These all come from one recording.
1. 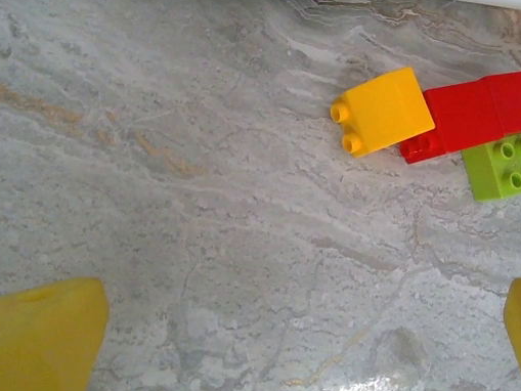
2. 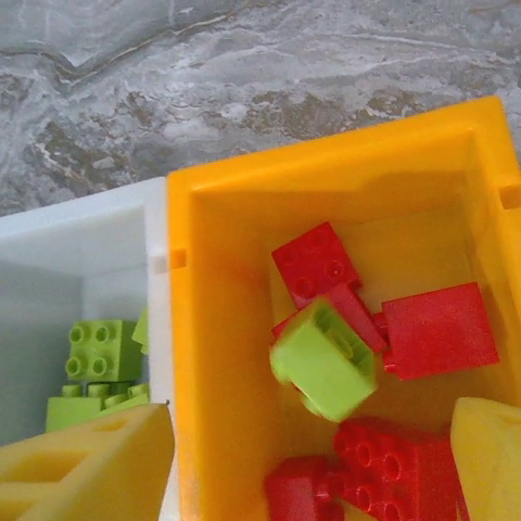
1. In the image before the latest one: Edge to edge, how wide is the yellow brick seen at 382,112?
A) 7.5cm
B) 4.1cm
B) 4.1cm
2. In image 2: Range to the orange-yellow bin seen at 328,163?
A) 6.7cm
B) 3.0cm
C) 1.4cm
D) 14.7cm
D) 14.7cm
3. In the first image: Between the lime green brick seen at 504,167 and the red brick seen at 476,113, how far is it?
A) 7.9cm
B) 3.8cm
B) 3.8cm
